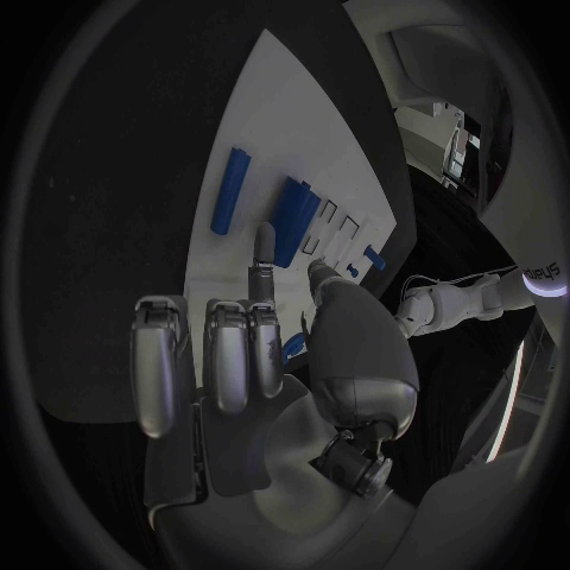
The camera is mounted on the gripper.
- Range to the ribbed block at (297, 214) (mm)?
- About 121 mm.
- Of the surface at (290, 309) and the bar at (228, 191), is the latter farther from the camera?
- No.
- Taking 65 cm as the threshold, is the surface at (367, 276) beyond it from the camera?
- No.
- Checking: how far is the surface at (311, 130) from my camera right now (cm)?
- About 11.3 cm.
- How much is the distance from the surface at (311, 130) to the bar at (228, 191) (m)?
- About 0.086 m.
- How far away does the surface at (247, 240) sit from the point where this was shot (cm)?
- About 14.3 cm.
